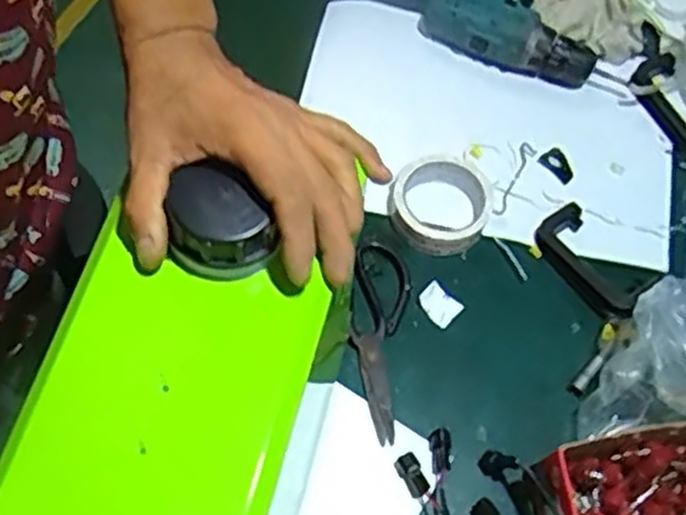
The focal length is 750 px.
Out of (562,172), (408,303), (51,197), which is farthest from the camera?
(562,172)

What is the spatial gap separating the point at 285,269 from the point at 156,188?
82 millimetres

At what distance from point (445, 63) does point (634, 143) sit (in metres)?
0.219

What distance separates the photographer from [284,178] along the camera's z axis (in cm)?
39.4

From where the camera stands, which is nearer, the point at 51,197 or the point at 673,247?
the point at 51,197

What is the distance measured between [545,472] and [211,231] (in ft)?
1.189

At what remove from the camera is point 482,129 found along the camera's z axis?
0.843 m

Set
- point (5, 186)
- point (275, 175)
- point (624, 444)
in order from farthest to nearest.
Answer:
point (624, 444) > point (275, 175) > point (5, 186)

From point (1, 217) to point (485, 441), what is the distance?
0.464 m

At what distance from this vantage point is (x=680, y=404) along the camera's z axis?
25.18 inches

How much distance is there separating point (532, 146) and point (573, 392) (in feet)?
0.890

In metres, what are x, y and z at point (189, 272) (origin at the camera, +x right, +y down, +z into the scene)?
(-0.086, 0.009, 0.417)

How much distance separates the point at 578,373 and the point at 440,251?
171mm

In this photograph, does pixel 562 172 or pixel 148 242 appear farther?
pixel 562 172

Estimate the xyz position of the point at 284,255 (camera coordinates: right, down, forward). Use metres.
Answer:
(-0.032, 0.000, 0.401)

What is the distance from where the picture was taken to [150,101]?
416 mm

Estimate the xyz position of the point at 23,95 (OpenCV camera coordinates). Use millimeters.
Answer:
(-136, -68, 322)

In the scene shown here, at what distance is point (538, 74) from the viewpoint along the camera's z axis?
86.9 cm

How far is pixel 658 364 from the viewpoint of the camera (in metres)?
0.644

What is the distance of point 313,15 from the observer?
207.7 cm

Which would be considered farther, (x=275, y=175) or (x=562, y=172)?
(x=562, y=172)

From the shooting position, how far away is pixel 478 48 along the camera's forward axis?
2.826 ft

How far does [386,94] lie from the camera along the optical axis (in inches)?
34.55
